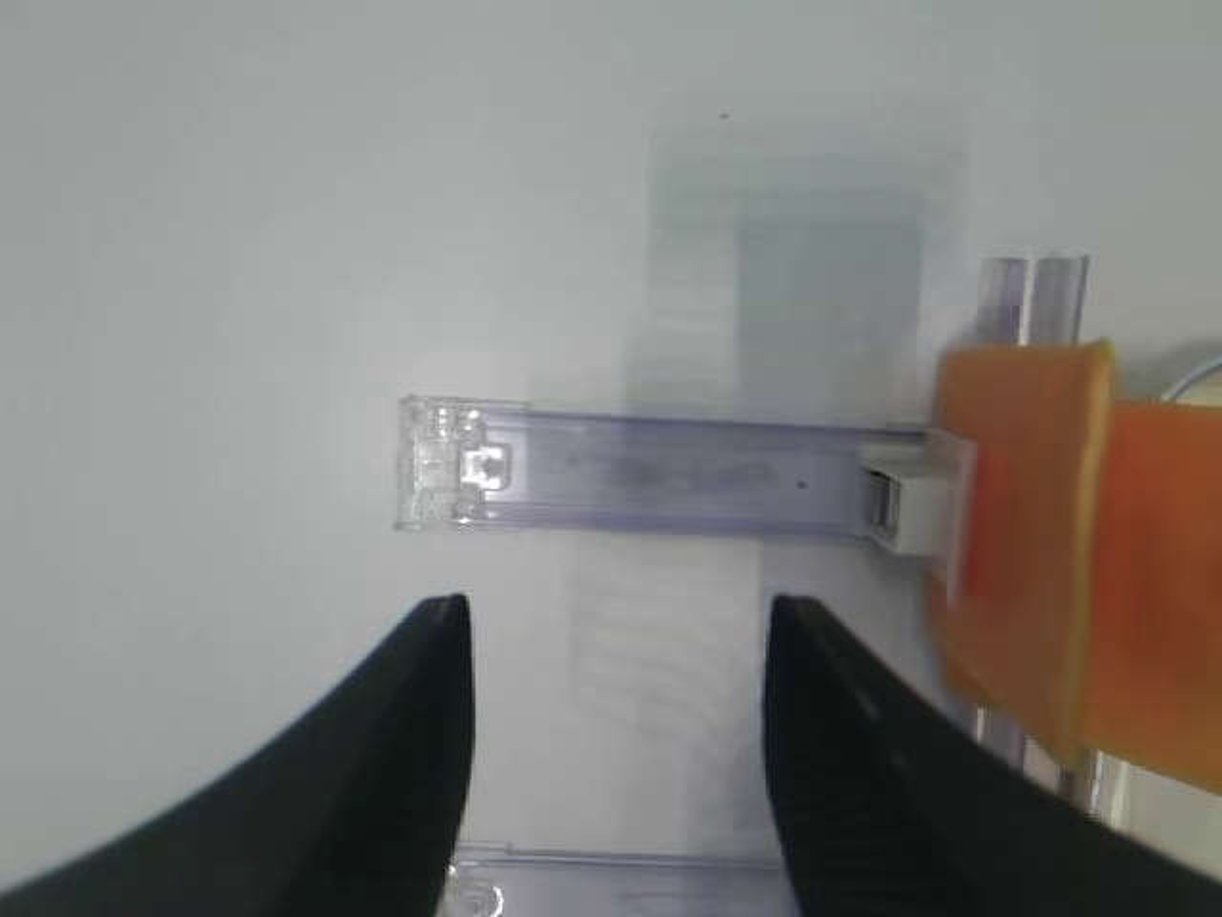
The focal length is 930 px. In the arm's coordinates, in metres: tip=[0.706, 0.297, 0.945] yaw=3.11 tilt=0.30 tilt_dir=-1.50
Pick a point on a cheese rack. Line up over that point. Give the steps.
Cheese rack: at (650, 470)
Going straight down, the gripper lands at: (627, 468)
Error right in the picture ≈ 0.006 m
Error up in the picture ≈ -0.001 m
Picture right, in the arm's axes = (cos(yaw), sin(yaw)) = (cos(3.11), sin(3.11)) = (-1.000, 0.032)
Picture up, in the arm's axes = (-sin(yaw), cos(yaw)) = (-0.032, -1.000)
Move = error right · picture right + error up · picture up = 0.006 · (-1.000, 0.032) + (-0.001) · (-0.032, -1.000) = (-0.006, 0.001) m
New position = tip + move = (0.706, 0.297) + (-0.006, 0.001) = (0.700, 0.298) m
Length of the move = √((-0.006)² + 0.001²) = 0.006 m
Lined up to begin with (within 0.02 m)? 0.006 < 0.02, so yes
